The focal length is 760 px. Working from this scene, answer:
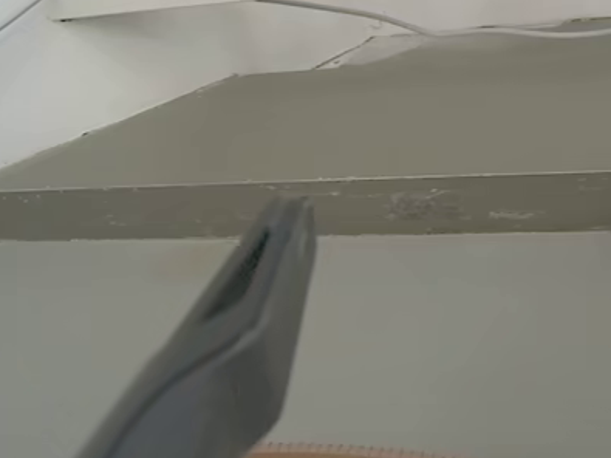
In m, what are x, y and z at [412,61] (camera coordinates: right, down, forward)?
(0.139, -0.217, 0.957)

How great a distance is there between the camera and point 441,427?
60.9 centimetres

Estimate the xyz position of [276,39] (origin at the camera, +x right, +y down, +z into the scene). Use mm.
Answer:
(-37, -261, 1043)

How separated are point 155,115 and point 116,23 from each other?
124mm

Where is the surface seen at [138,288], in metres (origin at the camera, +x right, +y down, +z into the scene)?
(-0.172, 0.061, 0.865)

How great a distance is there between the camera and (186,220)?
89.0 centimetres

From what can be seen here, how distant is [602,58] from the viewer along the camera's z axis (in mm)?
830

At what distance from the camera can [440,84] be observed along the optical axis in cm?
88.4

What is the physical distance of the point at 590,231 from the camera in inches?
28.31

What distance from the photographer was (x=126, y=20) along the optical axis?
0.960 m

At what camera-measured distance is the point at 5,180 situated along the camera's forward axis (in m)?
0.968

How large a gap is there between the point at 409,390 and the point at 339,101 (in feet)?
1.314

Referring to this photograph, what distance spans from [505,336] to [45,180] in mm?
578

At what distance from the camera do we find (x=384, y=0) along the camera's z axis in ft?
3.268

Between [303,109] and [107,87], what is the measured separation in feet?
0.837

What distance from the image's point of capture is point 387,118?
0.857 m

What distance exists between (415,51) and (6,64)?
1.598 feet
